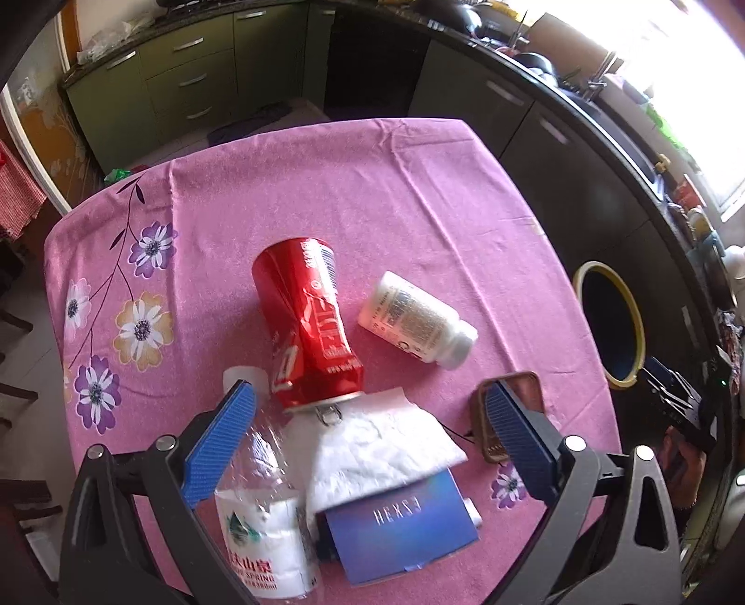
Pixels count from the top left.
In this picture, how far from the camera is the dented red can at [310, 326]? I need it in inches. Approximately 6in
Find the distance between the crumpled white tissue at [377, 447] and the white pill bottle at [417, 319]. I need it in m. Approximately 0.09m
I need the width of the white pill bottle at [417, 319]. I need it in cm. Approximately 4cm
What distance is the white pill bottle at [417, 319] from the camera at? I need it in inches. Approximately 8in
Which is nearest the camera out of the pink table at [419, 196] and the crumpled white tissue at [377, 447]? The crumpled white tissue
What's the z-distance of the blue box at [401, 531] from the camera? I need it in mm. Approximately 118mm
